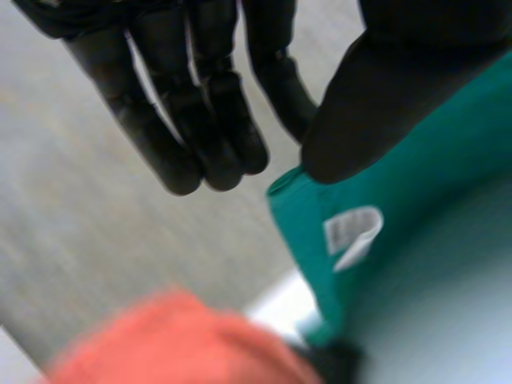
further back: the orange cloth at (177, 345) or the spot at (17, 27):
the spot at (17, 27)
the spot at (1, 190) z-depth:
0.53 m
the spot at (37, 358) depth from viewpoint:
0.53 m
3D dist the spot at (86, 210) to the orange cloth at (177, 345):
0.38 m
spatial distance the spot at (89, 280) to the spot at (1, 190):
0.21 m
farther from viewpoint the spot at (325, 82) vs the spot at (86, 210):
the spot at (325, 82)
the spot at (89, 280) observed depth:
0.56 m
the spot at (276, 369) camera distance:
0.23 m
